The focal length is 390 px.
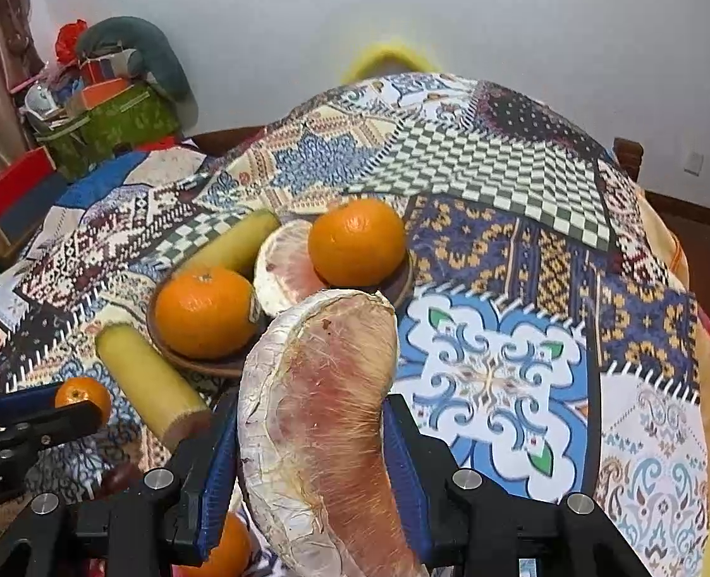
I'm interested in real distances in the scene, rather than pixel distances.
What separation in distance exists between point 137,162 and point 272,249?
0.91 meters

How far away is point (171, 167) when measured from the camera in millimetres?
909

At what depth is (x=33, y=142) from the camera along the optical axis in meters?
1.30

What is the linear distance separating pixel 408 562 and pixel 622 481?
14.5 cm

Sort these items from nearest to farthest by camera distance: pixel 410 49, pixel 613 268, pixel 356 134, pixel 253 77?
pixel 613 268, pixel 356 134, pixel 410 49, pixel 253 77

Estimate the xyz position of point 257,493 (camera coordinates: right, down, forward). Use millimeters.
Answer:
(-24, 53, 89)

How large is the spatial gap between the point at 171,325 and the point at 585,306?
274 mm

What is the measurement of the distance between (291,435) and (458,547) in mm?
52

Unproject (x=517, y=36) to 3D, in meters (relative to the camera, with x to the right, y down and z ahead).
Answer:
(0.575, -0.851, 1.044)

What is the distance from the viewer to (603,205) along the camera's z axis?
357 millimetres

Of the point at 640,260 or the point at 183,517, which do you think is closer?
the point at 183,517

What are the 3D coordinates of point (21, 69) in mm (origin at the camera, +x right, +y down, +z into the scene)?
(-1589, -1146, 1163)

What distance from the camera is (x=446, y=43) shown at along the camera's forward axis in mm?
1139

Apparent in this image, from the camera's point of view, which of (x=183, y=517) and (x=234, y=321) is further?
(x=234, y=321)

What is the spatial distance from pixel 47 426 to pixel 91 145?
62.04 inches

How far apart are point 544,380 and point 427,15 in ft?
4.36

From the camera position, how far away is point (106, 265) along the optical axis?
32.6 cm

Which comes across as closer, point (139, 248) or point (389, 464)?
point (389, 464)

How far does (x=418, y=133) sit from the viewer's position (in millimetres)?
481

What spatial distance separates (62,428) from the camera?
139 mm

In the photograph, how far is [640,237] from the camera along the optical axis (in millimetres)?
333

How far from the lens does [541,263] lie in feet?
0.88

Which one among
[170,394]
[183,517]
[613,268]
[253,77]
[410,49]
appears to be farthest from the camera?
[253,77]
